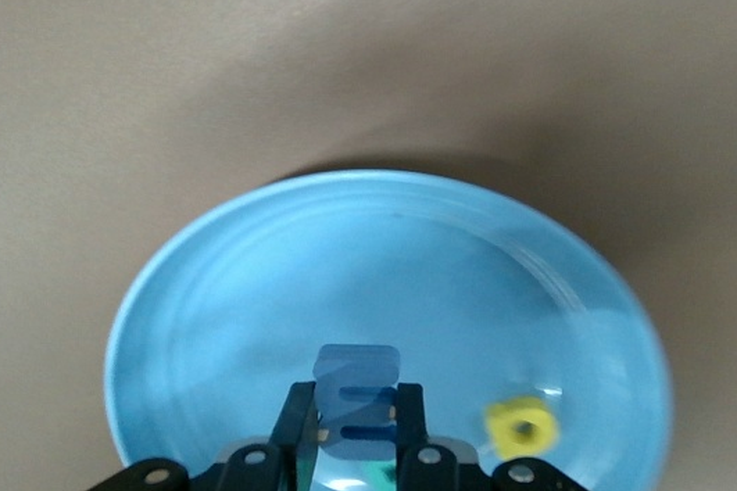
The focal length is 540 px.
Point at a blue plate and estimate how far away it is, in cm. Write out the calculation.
Position in the image: (497, 305)
Opposite edges: (122, 306), (664, 357)
Apparent size = √((664 − 122)² + (357 − 306)²) = 544 px
Actual size ≈ 17.6 cm
Distance = focal length × actual size ÷ apparent size = 540 × 17.6 ÷ 544 = 17.5 cm
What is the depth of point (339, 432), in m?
0.15
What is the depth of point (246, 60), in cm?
17.3
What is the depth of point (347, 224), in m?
0.18
